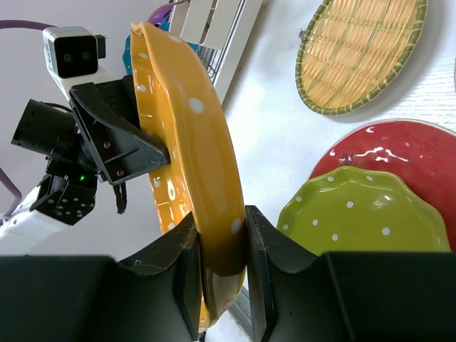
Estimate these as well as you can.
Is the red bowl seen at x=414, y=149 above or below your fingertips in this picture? Above
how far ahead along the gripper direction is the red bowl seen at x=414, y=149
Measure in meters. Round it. 0.10 m
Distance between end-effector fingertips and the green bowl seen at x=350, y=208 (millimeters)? 195 mm
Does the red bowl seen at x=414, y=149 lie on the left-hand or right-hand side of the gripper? Right
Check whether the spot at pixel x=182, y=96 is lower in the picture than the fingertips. No
